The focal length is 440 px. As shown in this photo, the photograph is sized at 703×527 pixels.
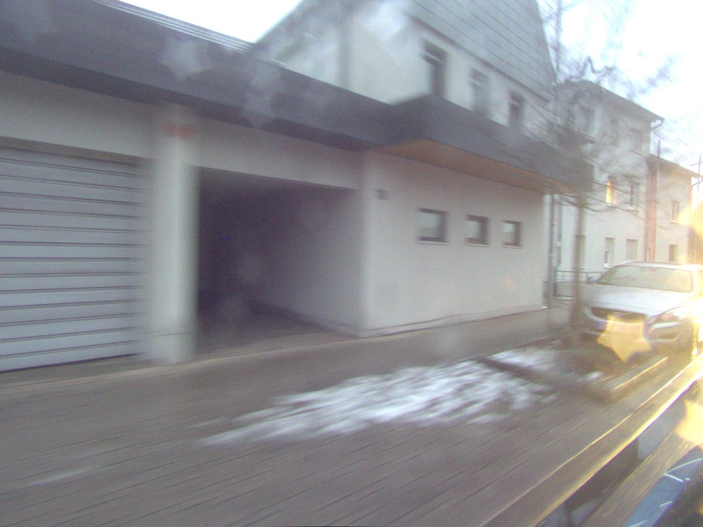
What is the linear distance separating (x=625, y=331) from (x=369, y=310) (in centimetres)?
411

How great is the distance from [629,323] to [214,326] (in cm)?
694

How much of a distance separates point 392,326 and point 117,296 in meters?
4.43

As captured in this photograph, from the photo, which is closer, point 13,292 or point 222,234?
point 13,292

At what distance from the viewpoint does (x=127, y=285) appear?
17.3 ft

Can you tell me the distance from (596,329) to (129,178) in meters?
7.47

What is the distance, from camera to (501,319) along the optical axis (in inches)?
388

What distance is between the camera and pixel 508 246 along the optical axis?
1082 cm

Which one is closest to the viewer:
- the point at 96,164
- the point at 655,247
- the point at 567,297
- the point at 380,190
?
the point at 96,164

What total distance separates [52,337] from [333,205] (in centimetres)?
487

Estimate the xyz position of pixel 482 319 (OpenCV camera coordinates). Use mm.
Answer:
(2853, 1185, 9709)

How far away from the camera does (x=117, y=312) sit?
5.21 meters

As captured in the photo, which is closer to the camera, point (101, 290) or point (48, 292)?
point (48, 292)

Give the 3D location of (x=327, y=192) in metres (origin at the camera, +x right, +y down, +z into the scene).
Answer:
(-0.45, -1.29, 8.20)

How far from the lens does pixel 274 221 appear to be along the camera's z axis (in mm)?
9951

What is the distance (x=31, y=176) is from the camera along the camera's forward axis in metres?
4.55

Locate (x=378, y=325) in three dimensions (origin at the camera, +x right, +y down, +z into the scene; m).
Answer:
(0.46, 1.01, 7.52)

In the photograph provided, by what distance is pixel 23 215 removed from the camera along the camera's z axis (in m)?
4.50

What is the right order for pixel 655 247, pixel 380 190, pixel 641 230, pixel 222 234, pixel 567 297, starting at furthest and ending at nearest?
pixel 655 247, pixel 641 230, pixel 567 297, pixel 222 234, pixel 380 190

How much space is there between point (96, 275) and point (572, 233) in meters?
17.9

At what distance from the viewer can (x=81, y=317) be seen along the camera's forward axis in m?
4.94

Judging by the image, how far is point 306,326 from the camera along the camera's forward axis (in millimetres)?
7872

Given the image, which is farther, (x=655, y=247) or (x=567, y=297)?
(x=655, y=247)
